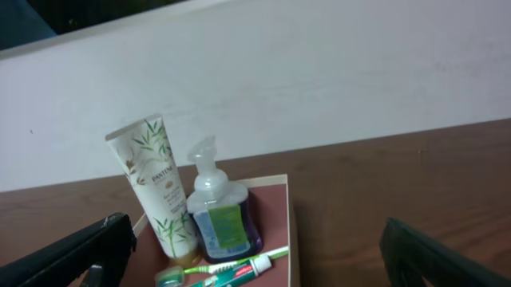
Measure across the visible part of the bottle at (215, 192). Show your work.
Real size ≈ 16.0 cm
Opposite edges: (201, 141), (234, 259)
Apparent size = √((234 - 201)² + (259 - 141)²) = 123 px
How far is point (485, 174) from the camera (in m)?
0.401
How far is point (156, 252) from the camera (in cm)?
34.3
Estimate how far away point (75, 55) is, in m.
0.593
